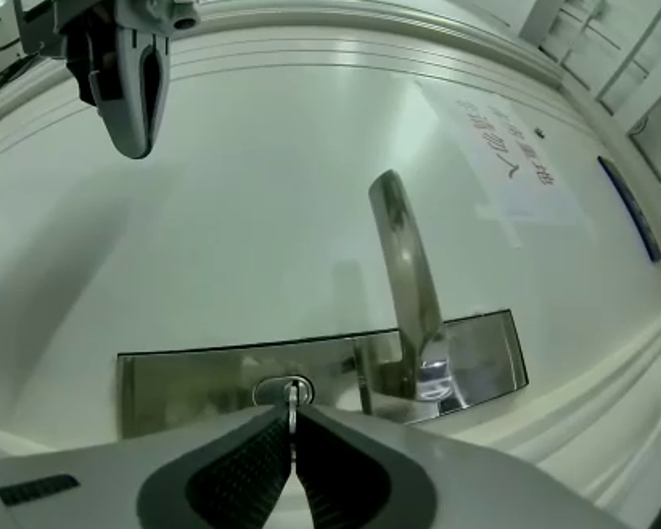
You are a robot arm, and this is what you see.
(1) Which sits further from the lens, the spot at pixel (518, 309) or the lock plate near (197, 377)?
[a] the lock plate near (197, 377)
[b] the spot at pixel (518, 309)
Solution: [b]
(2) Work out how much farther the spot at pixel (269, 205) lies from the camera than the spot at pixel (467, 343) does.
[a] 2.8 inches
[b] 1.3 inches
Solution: [b]
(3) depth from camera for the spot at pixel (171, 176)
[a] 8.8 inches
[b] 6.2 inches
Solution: [a]
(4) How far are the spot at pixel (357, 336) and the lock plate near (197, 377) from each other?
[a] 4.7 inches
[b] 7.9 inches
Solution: [a]
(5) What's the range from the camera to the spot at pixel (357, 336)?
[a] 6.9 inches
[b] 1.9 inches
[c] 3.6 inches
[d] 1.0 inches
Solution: [a]
